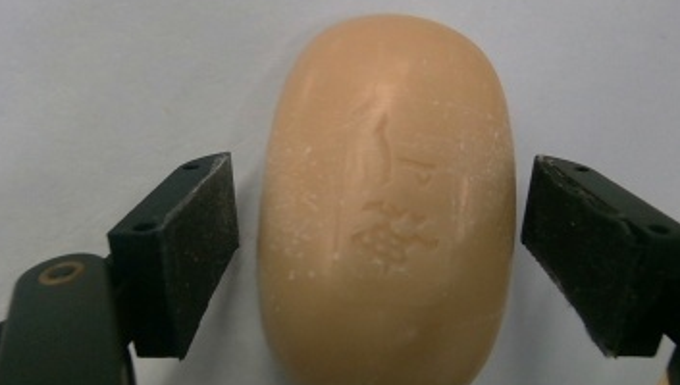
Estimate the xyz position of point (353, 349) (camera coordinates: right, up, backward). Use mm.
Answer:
(3, -32, -85)

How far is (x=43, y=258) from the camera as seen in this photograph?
10.8 centimetres

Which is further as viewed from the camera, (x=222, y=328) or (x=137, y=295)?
(x=222, y=328)

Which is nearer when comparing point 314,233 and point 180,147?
point 314,233

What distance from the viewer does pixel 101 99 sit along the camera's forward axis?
0.115 metres

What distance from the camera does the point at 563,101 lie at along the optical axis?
122 mm

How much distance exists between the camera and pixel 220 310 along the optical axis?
0.355 ft

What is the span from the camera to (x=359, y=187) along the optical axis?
0.282ft

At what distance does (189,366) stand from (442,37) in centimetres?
9.9

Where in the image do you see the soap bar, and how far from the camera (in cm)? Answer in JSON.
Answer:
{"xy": [386, 212], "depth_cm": 8.4}

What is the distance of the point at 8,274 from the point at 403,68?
110mm

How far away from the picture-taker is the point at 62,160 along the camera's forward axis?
0.112 metres

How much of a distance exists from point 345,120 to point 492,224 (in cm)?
3.7

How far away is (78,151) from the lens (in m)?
0.113

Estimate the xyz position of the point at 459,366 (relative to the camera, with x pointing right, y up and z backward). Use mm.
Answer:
(25, -36, -86)

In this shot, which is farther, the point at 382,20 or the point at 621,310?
the point at 382,20

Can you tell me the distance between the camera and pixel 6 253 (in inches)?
4.26

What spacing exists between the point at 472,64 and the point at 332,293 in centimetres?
5.5
